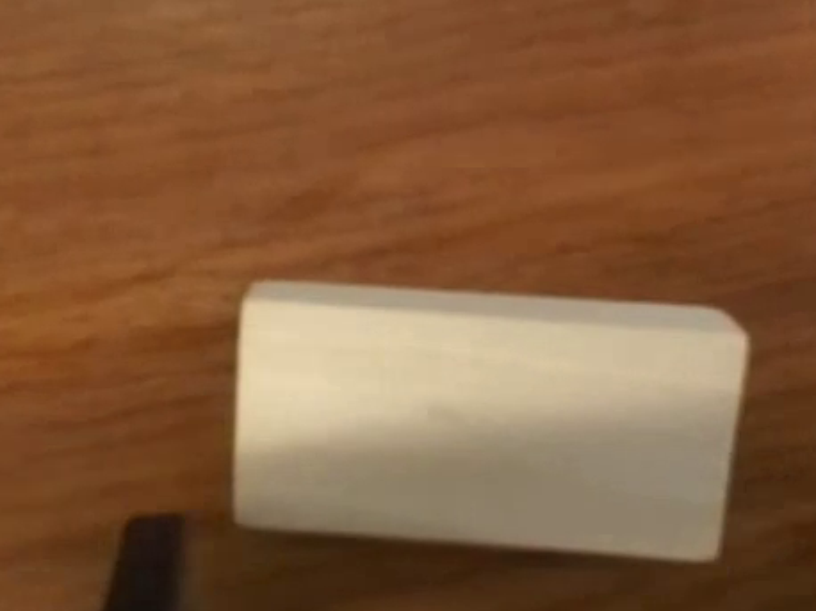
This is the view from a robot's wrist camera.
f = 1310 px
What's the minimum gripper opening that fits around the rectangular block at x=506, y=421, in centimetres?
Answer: 3
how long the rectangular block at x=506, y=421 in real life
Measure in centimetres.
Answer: 6
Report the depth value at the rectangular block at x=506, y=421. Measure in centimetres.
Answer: 16
